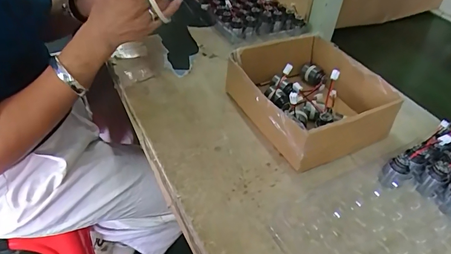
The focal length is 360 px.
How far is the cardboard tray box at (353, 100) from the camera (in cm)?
54.7
